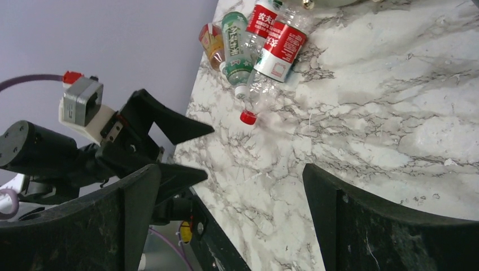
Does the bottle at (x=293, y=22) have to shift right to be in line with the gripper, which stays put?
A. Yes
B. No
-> B.
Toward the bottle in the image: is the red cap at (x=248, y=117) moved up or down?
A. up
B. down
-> A.
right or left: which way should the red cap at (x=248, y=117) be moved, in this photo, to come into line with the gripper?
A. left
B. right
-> A.
